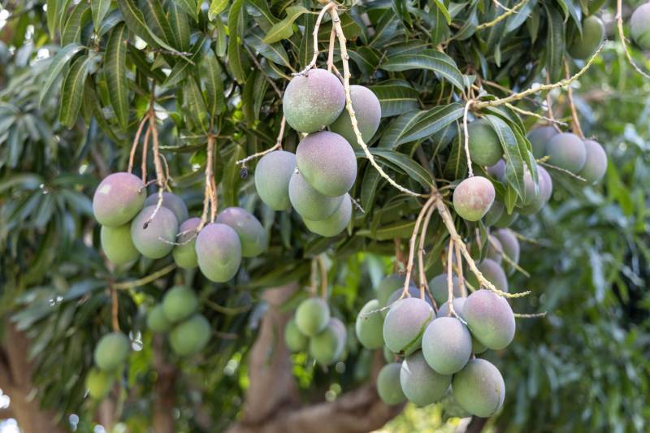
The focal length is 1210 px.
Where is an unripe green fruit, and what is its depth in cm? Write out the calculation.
Location: (313, 100)
Endpoints: (288, 123), (337, 78)
Span in pixels = √((337 − 288)² + (123 − 78)²) = 67 px
Physical span ≈ 9.1 cm
Distance = focal length × physical span ÷ span in pixels = 1210 × 9.1 ÷ 67 = 164.3 cm
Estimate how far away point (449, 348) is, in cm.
171.5
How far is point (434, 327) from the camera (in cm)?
173.9
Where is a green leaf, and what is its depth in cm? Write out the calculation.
Location: (118, 73)
Endpoints: (115, 27), (123, 129)
Span in pixels = √((123 − 115)² + (129 − 27)²) = 102 px
Physical span ≈ 16.8 cm
Distance = focal length × physical span ÷ span in pixels = 1210 × 16.8 ÷ 102 = 199.3 cm
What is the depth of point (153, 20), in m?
1.936
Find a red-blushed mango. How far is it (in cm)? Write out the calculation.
Location: (327, 162)
Endpoints: (308, 135), (347, 191)
Span in pixels = √((347 − 308)² + (191 − 135)²) = 68 px
Physical span ≈ 9.4 cm
Distance = focal length × physical span ÷ span in pixels = 1210 × 9.4 ÷ 68 = 167.3 cm
